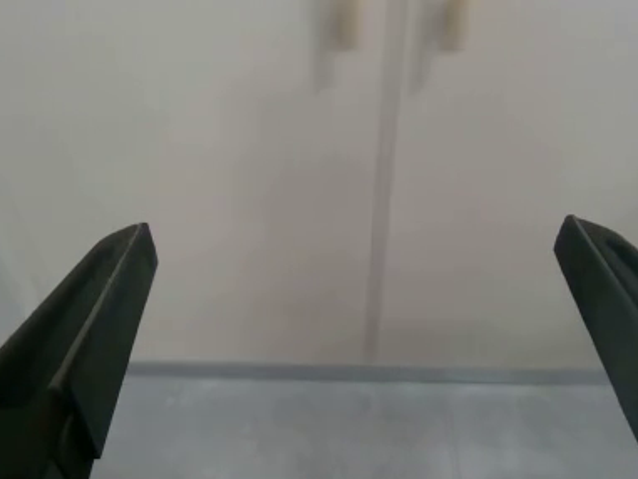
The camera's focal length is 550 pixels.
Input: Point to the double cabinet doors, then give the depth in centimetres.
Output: (387, 123), 47.7 centimeters
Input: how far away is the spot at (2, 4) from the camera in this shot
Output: 42.1 centimeters
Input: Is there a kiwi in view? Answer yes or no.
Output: No
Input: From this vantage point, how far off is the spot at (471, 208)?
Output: 53.9 centimeters
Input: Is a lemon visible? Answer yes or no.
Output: No
